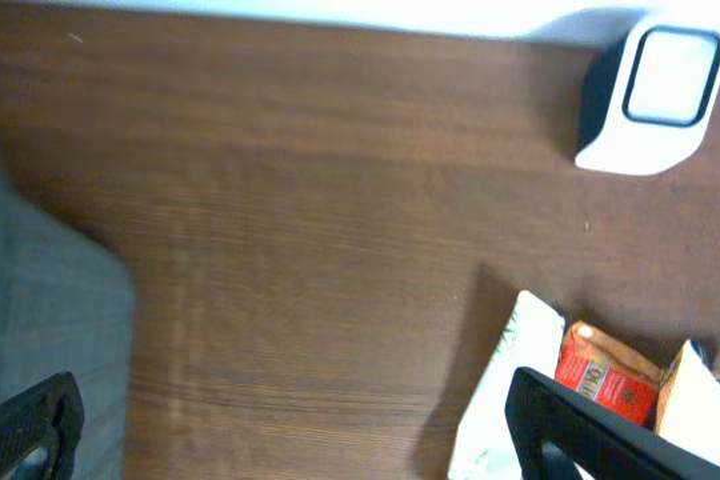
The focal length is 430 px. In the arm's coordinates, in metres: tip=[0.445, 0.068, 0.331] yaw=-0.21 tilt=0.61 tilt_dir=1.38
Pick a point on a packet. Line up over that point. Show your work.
Packet: at (603, 368)
Spot straight below the gripper: (300, 329)
Gap right in the picture ≈ 0.281 m
Gap up in the picture ≈ -0.033 m
Picture right, in the arm's axes = (cos(yaw), sin(yaw)) = (cos(-0.21), sin(-0.21)) = (0.978, -0.208)
Picture up, in the arm's axes = (-sin(yaw), cos(yaw)) = (0.208, 0.978)
Move = gap right × picture right + gap up × picture up = 0.281 × (0.978, -0.208) + (-0.033) × (0.208, 0.978) = (0.268, -0.091) m
Target = tip + move = (0.445, 0.068) + (0.268, -0.091) = (0.713, -0.023) m
Distance to move = √(0.268² + (-0.091)²) = 0.283 m
Lined up before the move (within 0.02 m)? 0.283 ≥ 0.02, so no
